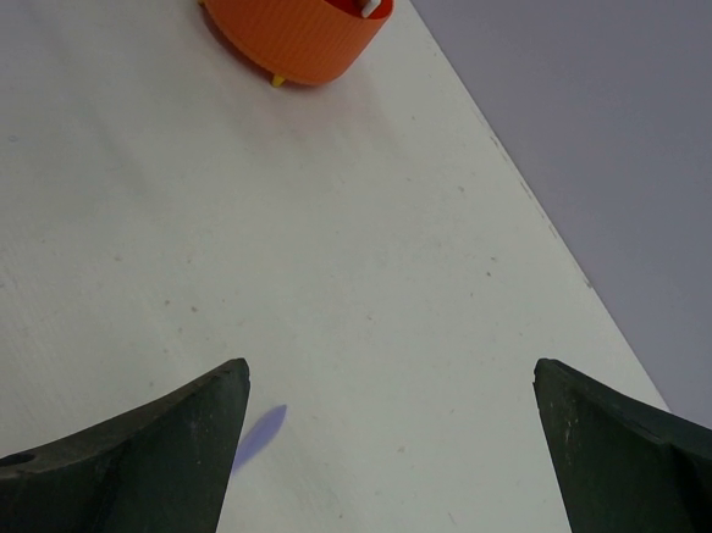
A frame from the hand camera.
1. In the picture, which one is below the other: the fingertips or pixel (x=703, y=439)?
pixel (x=703, y=439)
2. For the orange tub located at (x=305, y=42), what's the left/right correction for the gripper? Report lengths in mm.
67 millimetres left
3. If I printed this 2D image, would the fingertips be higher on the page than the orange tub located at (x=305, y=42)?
no
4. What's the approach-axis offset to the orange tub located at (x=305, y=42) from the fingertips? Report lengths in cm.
about 31.9 centimetres
